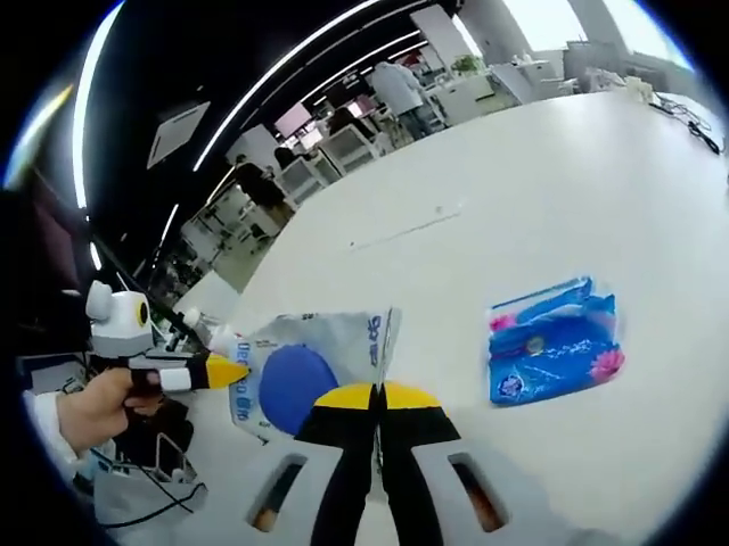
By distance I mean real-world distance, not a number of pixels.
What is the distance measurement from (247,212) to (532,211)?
467.8 centimetres

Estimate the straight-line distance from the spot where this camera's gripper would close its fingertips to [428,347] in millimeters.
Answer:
136

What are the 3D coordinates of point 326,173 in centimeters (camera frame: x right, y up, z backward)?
(-65.9, 145.7, -309.0)

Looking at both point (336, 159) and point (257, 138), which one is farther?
point (257, 138)

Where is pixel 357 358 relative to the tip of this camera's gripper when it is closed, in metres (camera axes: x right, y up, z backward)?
(-0.022, 0.004, -0.020)

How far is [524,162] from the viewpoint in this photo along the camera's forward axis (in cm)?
37.1

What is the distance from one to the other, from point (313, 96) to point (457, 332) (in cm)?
583.1

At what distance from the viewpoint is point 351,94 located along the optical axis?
2.491 metres

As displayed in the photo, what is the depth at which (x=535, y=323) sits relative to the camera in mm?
169

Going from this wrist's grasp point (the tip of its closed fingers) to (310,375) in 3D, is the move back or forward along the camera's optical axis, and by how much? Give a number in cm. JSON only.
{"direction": "forward", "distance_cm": 3.2}

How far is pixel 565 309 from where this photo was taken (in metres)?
0.159

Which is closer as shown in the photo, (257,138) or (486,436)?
(486,436)

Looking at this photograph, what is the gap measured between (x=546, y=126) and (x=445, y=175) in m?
0.336

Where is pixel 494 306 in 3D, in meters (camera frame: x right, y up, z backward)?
(0.131, -0.031, -0.237)

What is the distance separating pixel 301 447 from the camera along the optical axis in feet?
0.193

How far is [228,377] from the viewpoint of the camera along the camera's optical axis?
0.193 m

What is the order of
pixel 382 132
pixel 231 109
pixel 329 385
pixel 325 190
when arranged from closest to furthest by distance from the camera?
pixel 329 385, pixel 325 190, pixel 382 132, pixel 231 109

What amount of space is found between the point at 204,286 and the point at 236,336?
76.43 inches

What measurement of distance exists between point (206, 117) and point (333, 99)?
2.444m

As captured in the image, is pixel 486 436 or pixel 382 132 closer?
pixel 486 436

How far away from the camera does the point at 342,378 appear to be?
151 mm

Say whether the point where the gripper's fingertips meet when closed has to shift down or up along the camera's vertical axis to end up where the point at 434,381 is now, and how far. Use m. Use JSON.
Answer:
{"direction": "down", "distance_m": 0.049}

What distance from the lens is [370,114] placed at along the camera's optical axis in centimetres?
263.0

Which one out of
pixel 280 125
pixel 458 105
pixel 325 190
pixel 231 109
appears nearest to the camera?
pixel 325 190

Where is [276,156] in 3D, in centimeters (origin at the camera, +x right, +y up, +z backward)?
(-122.8, 153.5, -258.5)

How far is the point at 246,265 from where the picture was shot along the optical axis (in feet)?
13.970

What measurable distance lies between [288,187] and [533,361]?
2963 millimetres
